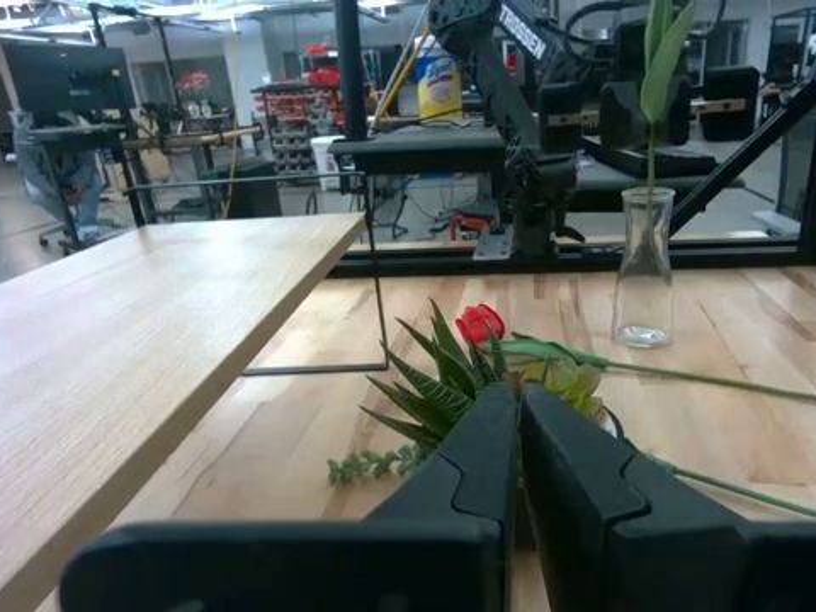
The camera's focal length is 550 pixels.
After a left-right flip of the image, is the red tulip at 471,328 to the left or right of the green leaf at 663,62?
1: right
2: left
1: right
In a horizontally flipped, selfie-style version of this photo, is the green leaf at 663,62 on the left or right?
1: right
2: left
2: left
Measuring in pixels up from the bottom edge of the photo, is the green leaf at 663,62 at a greater height than the red tulip at 471,328?
1: yes
2: no
1: yes
